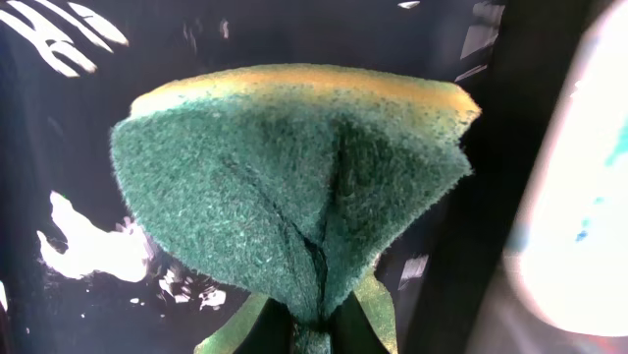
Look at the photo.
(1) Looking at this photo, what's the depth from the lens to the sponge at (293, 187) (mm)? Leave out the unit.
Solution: 88
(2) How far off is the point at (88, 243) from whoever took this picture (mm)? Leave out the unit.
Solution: 113
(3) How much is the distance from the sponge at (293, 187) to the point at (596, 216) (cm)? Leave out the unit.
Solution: 16
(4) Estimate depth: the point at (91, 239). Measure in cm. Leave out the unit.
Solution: 11
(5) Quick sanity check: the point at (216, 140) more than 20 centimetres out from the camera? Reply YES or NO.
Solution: NO
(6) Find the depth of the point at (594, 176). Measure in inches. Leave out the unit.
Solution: 6
